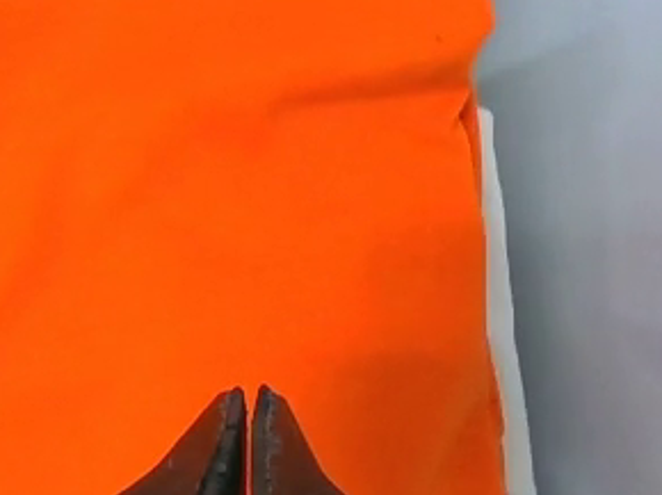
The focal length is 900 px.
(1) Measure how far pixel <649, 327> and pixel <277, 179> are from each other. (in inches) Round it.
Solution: 5 inches
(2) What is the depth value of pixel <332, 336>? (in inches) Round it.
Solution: 9 inches
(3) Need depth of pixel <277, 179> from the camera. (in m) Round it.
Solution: 0.23 meters
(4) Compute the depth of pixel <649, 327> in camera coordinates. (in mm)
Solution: 291 millimeters
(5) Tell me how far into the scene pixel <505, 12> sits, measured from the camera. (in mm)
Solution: 367 millimeters
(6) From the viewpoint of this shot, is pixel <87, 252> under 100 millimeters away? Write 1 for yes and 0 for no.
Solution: 0
